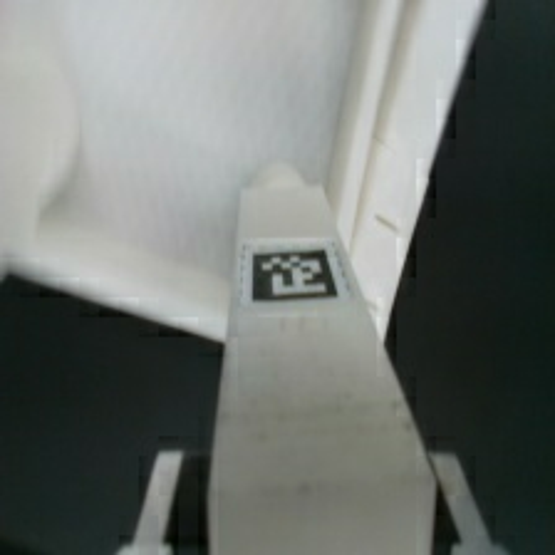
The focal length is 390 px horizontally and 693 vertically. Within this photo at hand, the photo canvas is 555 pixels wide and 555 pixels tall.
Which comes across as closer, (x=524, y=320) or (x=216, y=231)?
(x=216, y=231)

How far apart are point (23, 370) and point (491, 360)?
0.236 meters

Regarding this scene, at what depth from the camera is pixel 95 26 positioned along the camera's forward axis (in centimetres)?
15.9

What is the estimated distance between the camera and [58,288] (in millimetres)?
181

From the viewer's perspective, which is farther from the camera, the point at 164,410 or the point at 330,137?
the point at 164,410

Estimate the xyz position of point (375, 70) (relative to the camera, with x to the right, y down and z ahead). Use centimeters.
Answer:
(3.7, -4.4, 15.2)

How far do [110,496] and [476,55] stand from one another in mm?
216

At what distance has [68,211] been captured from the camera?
17.3 centimetres

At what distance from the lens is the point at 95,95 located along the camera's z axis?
0.164 m

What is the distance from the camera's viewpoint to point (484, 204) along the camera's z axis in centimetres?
19.2

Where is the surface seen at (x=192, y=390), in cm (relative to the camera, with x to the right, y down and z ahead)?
(-4.5, 3.3, 19.7)

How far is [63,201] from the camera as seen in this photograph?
6.74 inches

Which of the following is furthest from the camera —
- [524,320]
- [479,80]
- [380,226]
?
[524,320]

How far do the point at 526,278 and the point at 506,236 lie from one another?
0.062 feet

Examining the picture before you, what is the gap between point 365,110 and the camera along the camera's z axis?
15.3 centimetres

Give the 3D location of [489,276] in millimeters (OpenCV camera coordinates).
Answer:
(105, 1, 199)

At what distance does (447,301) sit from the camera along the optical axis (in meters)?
0.200

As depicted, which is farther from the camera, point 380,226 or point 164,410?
point 164,410

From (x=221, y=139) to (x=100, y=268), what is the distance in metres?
0.063

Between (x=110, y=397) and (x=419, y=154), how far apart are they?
6.17 inches

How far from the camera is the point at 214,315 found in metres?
0.171

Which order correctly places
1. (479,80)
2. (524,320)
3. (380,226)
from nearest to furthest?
(380,226) < (479,80) < (524,320)

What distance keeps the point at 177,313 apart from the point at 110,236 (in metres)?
0.037
